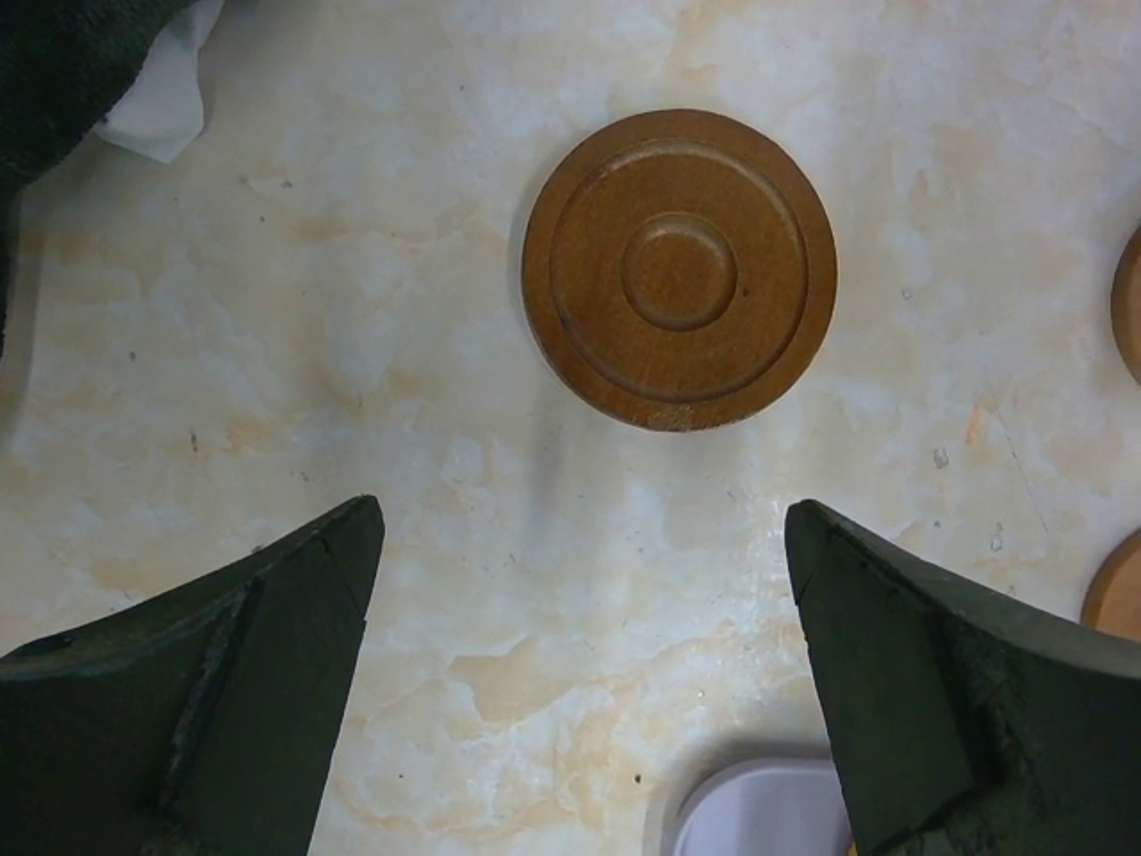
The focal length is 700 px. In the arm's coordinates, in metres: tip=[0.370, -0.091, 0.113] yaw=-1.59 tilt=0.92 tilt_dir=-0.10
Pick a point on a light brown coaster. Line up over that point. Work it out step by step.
Light brown coaster: at (1111, 607)
Where the gripper would land: (561, 497)
Error right in the picture ≈ 0.208 m
Error up in the picture ≈ -0.044 m
Picture right, in the arm's axes = (cos(yaw), sin(yaw)) = (cos(-1.59), sin(-1.59)) = (-0.019, -1.000)
Picture up, in the arm's axes = (-sin(yaw), cos(yaw)) = (1.000, -0.019)
Move = error right × picture right + error up × picture up = 0.208 × (-0.019, -1.000) + (-0.044) × (1.000, -0.019) = (-0.048, -0.207) m
New position = tip + move = (0.370, -0.091) + (-0.048, -0.207) = (0.322, -0.298) m
Distance to move = √((-0.048)² + (-0.207)²) = 0.212 m
Lined up to begin with (within 0.02 m)? 0.212 ≥ 0.02, so no
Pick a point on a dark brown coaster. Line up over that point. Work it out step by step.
Dark brown coaster: at (680, 250)
Where the gripper would land: (561, 497)
Error right in the picture ≈ 0.041 m
Error up in the picture ≈ 0.085 m
Picture right, in the arm's axes = (cos(yaw), sin(yaw)) = (cos(-1.59), sin(-1.59)) = (-0.019, -1.000)
Picture up, in the arm's axes = (-sin(yaw), cos(yaw)) = (1.000, -0.019)
Move = error right × picture right + error up × picture up = 0.041 × (-0.019, -1.000) + 0.085 × (1.000, -0.019) = (0.084, -0.043) m
New position = tip + move = (0.370, -0.091) + (0.084, -0.043) = (0.454, -0.134) m
Distance to move = √(0.084² + (-0.043)²) = 0.094 m
Lined up to begin with (within 0.02 m)? 0.094 ≥ 0.02, so no
